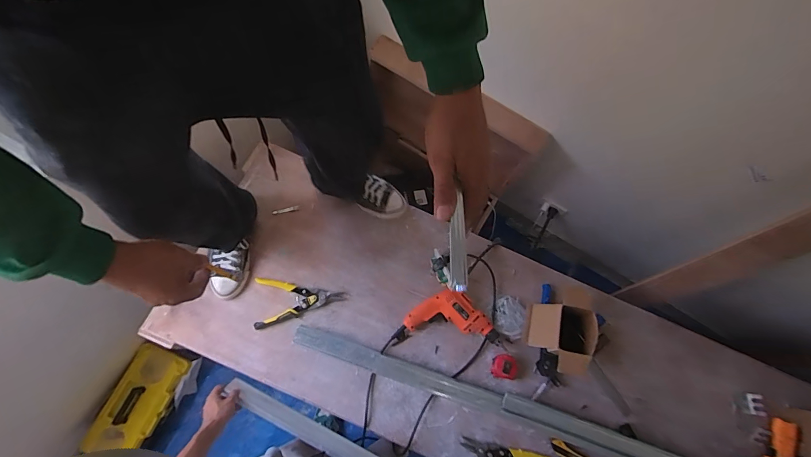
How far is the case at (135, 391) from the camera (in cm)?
138.3
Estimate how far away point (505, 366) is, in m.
1.001
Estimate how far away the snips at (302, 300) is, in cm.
105.1
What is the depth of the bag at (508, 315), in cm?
107.3
